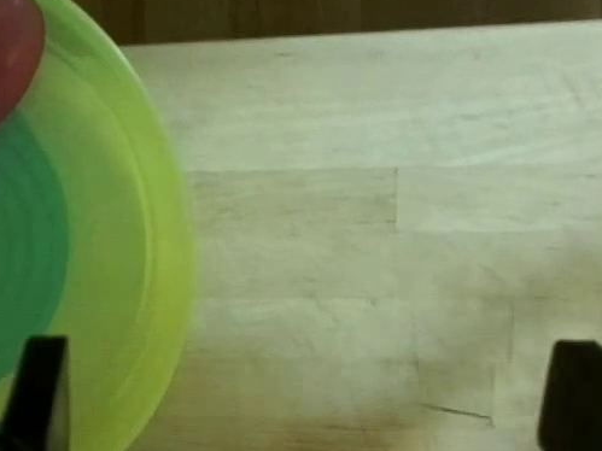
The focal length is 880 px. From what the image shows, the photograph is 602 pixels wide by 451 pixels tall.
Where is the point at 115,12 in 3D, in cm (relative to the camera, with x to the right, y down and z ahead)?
(-25.1, -28.8, 118.7)

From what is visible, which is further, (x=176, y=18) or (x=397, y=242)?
(x=176, y=18)

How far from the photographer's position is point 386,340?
0.32m

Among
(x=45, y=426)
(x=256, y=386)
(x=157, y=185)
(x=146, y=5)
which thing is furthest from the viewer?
(x=146, y=5)

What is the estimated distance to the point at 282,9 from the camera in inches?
46.66

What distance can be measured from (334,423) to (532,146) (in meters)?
0.12

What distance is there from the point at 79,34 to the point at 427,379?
16.6 centimetres

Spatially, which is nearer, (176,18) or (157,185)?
(157,185)

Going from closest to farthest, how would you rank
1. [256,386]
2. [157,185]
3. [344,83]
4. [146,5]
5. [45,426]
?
[45,426] → [157,185] → [344,83] → [256,386] → [146,5]

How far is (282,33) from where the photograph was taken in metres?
1.19

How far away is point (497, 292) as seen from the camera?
12.23 inches

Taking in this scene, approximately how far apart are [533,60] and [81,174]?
0.14 meters

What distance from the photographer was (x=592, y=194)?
0.30 metres

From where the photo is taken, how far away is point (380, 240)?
30.8 cm

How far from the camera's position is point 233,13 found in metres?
1.19

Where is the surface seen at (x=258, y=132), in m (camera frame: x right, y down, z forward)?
(-0.015, -0.031, 0.301)

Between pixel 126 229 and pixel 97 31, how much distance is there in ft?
0.21

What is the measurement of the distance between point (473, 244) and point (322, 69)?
76 millimetres

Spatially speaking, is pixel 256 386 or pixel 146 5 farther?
pixel 146 5

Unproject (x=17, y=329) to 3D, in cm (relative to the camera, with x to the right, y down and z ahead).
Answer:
(-9.5, 3.5, 28.5)

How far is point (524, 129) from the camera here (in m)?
0.30

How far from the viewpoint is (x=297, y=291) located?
31.2cm

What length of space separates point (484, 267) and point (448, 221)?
20 millimetres
